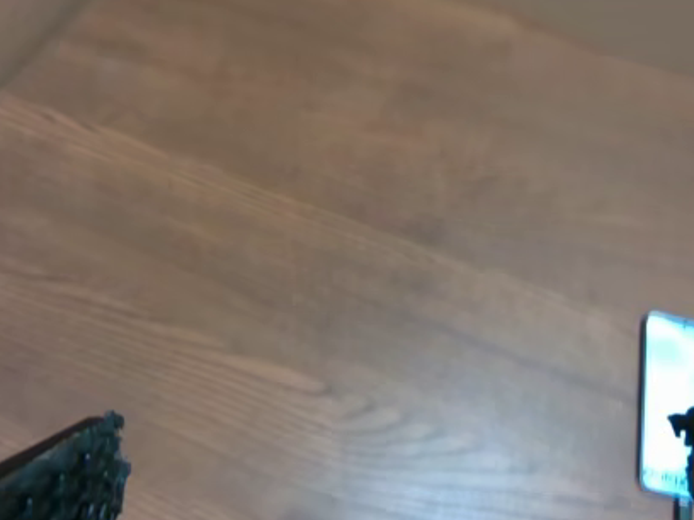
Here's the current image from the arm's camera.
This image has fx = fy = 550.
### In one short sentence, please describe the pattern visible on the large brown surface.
The surface displays a wood grain pattern with streaks and curved lines.

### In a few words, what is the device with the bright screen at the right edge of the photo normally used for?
Calls, messages and browsing

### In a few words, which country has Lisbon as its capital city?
Portugal

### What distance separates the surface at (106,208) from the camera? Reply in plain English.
The surface at (106,208) is at a depth of 0.553 m.

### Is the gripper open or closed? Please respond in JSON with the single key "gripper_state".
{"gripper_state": "open"}

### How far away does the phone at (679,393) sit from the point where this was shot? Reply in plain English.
The phone at (679,393) appears at a camera distance of 0.472 m.

